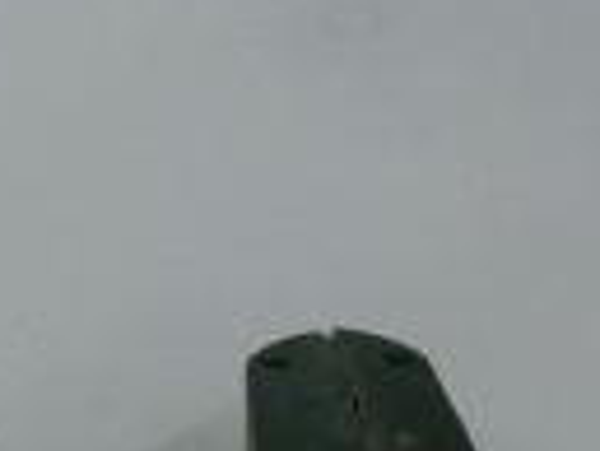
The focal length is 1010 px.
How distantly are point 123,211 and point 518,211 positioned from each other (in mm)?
60

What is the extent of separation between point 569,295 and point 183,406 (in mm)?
50

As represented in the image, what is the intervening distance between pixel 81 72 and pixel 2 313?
0.071 meters

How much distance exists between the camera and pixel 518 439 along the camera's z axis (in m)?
0.099

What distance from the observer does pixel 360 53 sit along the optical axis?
0.196m

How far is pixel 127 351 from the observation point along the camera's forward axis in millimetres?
131

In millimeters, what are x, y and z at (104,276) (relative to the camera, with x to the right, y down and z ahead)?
(-28, 7, 144)

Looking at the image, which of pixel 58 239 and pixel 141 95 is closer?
pixel 58 239

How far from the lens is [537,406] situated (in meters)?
0.111

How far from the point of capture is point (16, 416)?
4.76 inches

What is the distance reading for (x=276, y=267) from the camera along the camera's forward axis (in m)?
0.138

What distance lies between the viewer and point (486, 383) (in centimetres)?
11.0

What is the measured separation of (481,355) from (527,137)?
0.212 ft

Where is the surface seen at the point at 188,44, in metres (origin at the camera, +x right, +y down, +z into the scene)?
(-0.022, -0.035, 0.203)

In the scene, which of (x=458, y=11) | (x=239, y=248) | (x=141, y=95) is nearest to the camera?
(x=239, y=248)

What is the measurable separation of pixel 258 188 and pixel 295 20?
0.059 m

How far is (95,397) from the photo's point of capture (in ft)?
0.405

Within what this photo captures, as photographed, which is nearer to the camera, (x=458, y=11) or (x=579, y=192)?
(x=579, y=192)

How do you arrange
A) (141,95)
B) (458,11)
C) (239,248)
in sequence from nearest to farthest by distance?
1. (239,248)
2. (141,95)
3. (458,11)

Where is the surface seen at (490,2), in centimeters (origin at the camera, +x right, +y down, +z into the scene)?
(3.8, -4.4, 21.0)

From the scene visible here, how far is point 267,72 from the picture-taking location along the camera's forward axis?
19.2cm
